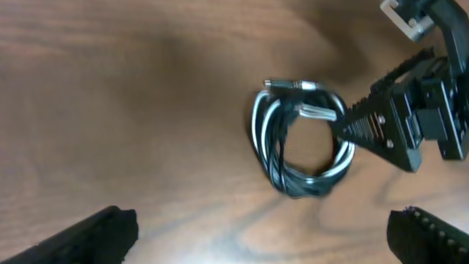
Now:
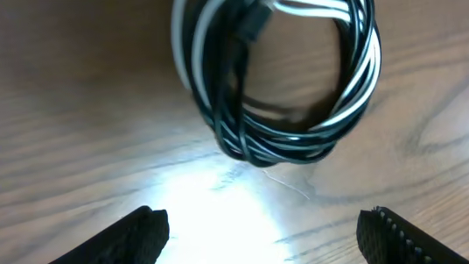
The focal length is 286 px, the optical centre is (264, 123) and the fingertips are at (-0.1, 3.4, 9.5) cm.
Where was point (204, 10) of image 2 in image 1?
[267, 111]
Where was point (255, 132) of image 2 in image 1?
[289, 174]
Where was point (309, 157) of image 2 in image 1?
[318, 194]
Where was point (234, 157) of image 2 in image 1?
[277, 188]
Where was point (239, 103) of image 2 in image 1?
[281, 160]
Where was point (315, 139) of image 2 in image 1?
[320, 184]
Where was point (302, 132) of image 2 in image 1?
[313, 178]
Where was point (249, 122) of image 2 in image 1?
[287, 169]
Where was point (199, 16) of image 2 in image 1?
[265, 114]
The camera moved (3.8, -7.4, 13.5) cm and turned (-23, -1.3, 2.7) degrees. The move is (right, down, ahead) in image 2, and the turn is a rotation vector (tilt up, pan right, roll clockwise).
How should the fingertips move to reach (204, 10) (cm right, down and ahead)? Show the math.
Match in image 1: (267, 111)
Lens distortion: small
Without the rotation = (267, 111) rotated by (23, 1.3, -2.7) degrees = (271, -13)
Disparity in x = 271 - 204 = 67 px
Pixels from centre = 271 - 264 = 7 px
Depth = (focal length · move right - pixels from centre · move ahead) / disparity = (286 · 3.8 - 7 · 13.5) / 67 = (1086.8 - 94.5) / 67 = 992.3 / 67 = 14.8 cm
Right of the camera = (x - centre x) · depth / focal length = (204 - 264) · 14.8 / 286 = -3.1 cm
Down from the camera = (y - centre y) · depth / focal length = (10 - 123) · 14.8 / 286 = -5.8 cm
Offset = (right, down, depth) - fingertips = (-3.1, -5.8, 14.8) - (-0.1, 3.4, 9.5) = (-3.0, -9.2, 5.3) cm
Is that point where the fingertips would close? no
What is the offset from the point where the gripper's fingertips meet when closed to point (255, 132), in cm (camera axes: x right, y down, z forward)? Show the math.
Match in image 1: (289, 174)
Lens distortion: small
Without the rotation = (289, 174) rotated by (23, 1.3, -2.7) degrees = (296, 56)
Disparity in y = 56 - 132 = -76 px
Pixels from centre = 56 - 123 = -67 px
Depth = (focal length · move down - pixels from centre · move ahead) / disparity = (286 · (-7.4) - (-67) · 13.5) / (-76) = (-2116.4 - (-904.5)) / (-76) = -1211.9 / (-76) = 15.9 cm
Right of the camera = (x - centre x) · depth / focal length = (255 - 264) · 15.9 / 286 = -0.5 cm
Down from the camera = (y - centre y) · depth / focal length = (132 - 123) · 15.9 / 286 = 0.5 cm
Offset = (right, down, depth) - fingertips = (-0.5, 0.5, 15.9) - (-0.1, 3.4, 9.5) = (-0.4, -2.9, 6.4) cm
Is that point where the fingertips would close? no
